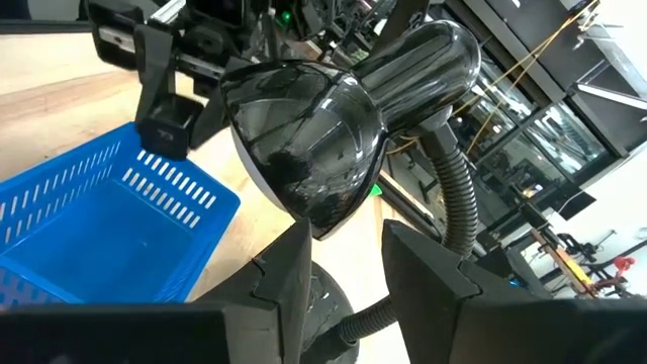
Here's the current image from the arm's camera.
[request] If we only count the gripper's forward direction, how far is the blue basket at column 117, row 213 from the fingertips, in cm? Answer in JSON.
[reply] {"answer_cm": 14.5}
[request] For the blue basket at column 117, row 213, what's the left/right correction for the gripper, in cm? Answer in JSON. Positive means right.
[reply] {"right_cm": -17.9}
